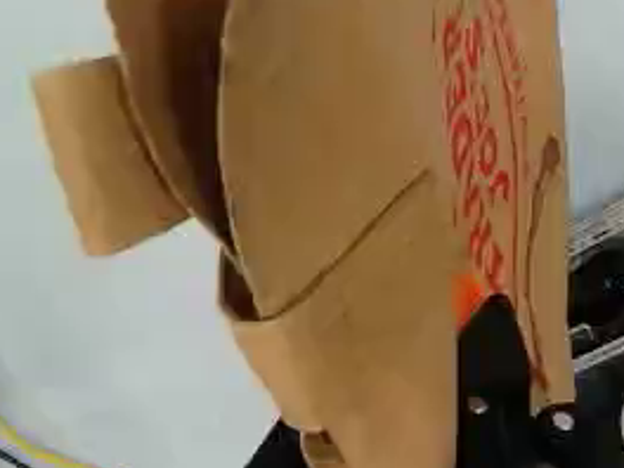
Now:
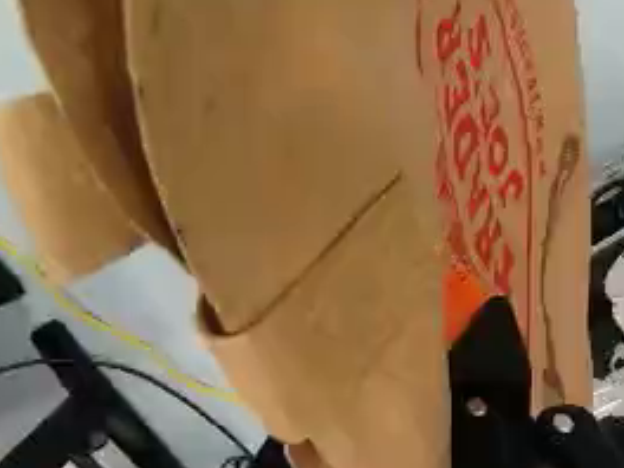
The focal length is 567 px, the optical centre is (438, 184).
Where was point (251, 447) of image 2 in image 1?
out of view
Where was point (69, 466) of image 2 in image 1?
out of view
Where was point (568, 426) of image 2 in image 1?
on the gripper
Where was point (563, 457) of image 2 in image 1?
on the gripper
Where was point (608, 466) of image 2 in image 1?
on the gripper
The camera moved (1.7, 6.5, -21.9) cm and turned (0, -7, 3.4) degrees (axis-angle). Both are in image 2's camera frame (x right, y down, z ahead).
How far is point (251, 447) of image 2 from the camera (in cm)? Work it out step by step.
Match in image 1: out of view, so can't triangulate
Depth by eye ≈ 134.8 cm
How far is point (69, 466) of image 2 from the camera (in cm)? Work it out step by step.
Match in image 1: out of view, so can't triangulate
Depth by eye ≈ 144.8 cm
